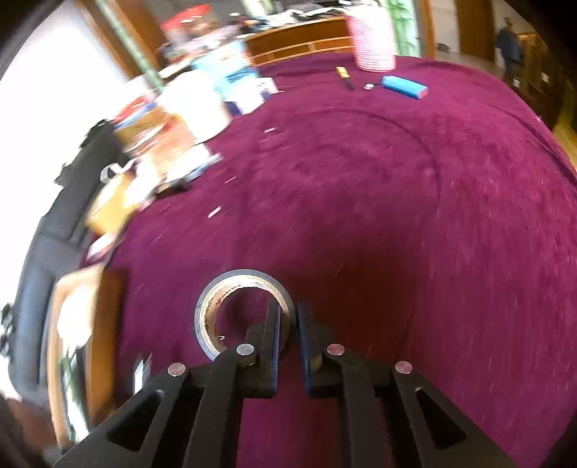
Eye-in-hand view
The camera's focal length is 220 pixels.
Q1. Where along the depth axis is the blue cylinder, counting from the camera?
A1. Looking through the camera, the blue cylinder is about 23.5 centimetres away.

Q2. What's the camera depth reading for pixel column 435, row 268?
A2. In camera coordinates, pixel column 435, row 268 has a depth of 13.6 centimetres.

